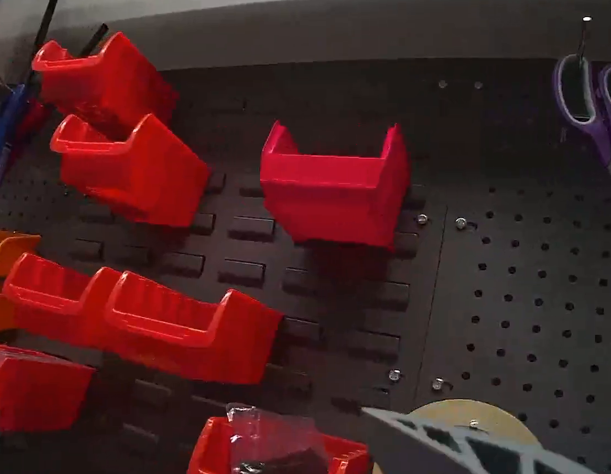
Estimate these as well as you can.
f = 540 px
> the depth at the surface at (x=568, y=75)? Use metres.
0.467 metres
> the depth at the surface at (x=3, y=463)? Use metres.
0.568 metres
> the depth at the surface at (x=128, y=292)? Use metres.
0.434 metres
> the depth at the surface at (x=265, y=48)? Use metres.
0.814 metres
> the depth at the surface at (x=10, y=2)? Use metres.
1.049 metres
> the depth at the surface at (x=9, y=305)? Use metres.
0.612 metres
